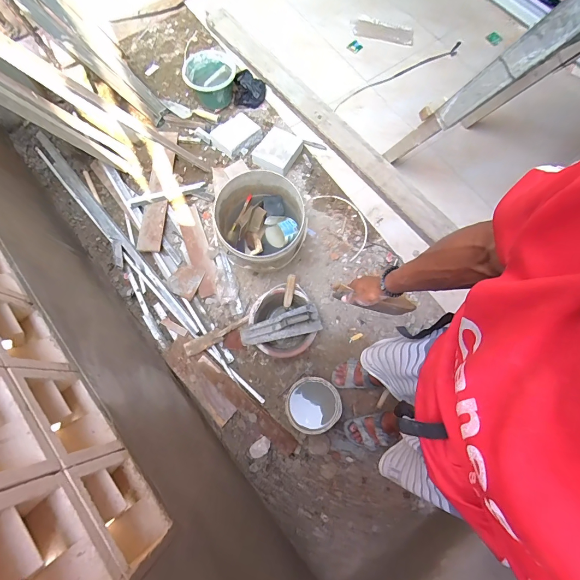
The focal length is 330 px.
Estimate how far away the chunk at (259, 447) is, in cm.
123.5
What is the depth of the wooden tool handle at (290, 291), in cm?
122.7
